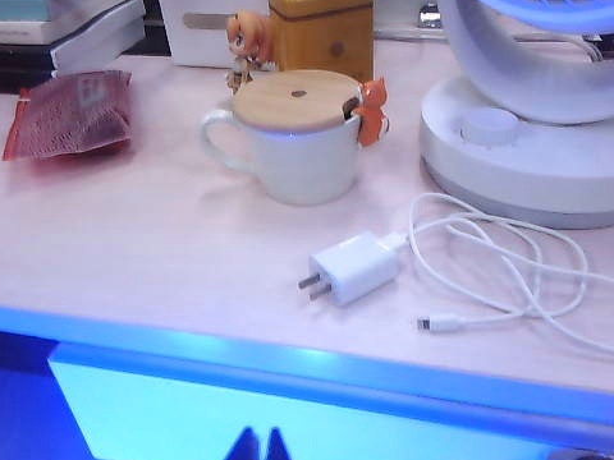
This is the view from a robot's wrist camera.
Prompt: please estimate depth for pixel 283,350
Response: 0.354 m.

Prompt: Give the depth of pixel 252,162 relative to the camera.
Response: 0.469 m.

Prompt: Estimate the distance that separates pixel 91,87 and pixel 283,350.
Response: 0.379 m.

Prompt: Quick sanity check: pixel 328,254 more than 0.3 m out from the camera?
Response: Yes.

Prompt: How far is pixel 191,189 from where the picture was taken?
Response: 0.497 m.

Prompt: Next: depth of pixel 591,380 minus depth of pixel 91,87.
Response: -0.270 m.

